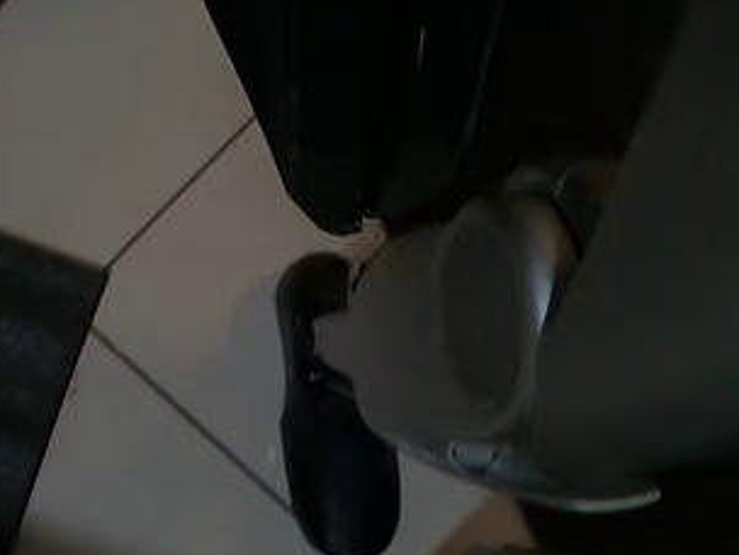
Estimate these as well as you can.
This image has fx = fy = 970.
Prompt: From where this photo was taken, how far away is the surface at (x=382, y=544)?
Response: 0.581 meters

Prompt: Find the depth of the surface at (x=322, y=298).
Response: 0.577 meters

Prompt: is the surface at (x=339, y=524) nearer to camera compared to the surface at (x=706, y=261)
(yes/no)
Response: No

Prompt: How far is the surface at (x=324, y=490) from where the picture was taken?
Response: 0.566 meters

